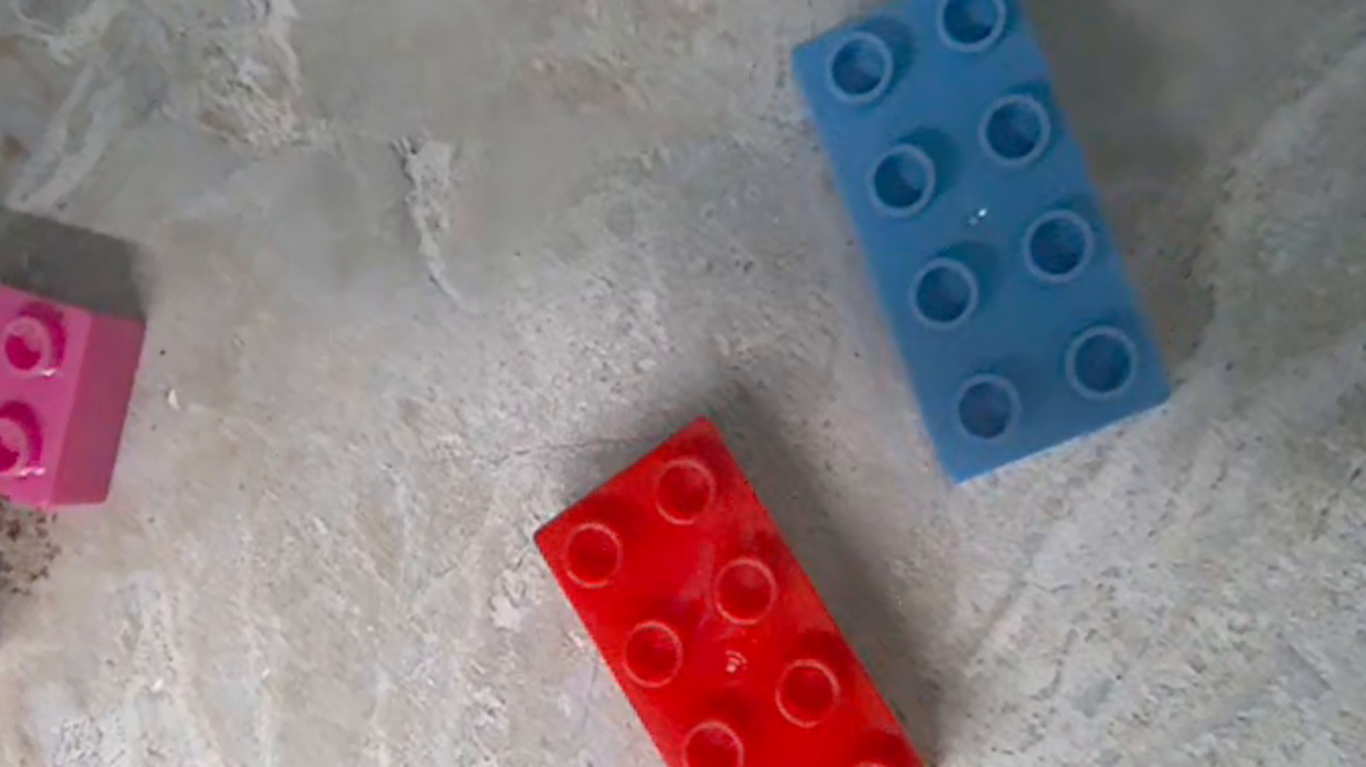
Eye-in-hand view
Q: Taking the blue oblong brick at (985, 212) as the fixed target, in which direction, right or left, must the red oblong brick at (731, 666) travel within the frame?
A: right
Q: For reaching the red oblong brick at (731, 666), does the blue oblong brick at (985, 212) go up or down in the picture?
A: down
